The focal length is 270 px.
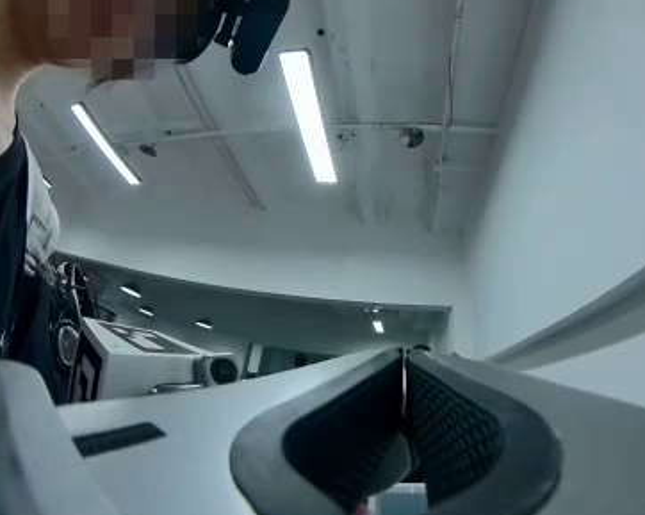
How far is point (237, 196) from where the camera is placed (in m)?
3.999

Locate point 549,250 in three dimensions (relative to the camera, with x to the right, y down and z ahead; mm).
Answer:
(1090, -5, 1002)

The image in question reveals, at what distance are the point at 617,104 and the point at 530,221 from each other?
870mm

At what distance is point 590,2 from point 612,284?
3.707 feet

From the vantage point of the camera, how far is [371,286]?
3.130 metres

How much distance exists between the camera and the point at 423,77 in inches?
68.10

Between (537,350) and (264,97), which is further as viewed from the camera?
(264,97)

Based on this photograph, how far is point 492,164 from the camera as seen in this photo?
1.843 m

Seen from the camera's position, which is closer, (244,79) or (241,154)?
(244,79)

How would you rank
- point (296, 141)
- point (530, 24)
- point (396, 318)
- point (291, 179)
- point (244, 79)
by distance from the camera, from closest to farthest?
point (530, 24), point (244, 79), point (296, 141), point (291, 179), point (396, 318)

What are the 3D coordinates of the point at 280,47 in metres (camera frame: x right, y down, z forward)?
(-0.462, -1.731, 1.937)

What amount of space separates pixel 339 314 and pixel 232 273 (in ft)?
6.665

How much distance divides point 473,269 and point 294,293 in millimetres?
2088

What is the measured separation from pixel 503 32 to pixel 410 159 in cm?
147.4

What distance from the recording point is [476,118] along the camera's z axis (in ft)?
5.570

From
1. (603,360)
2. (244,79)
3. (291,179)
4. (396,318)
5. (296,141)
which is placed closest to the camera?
(603,360)

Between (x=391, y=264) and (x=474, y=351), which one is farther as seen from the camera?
(x=391, y=264)

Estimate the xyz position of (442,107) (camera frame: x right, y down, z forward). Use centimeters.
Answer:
(96.3, -127.9, 189.2)

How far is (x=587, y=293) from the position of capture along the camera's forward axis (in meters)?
0.703

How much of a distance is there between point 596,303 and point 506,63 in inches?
65.23

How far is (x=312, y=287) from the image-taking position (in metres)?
3.336

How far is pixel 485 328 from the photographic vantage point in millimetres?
2040

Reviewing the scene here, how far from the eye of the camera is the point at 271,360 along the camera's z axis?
5.135 meters
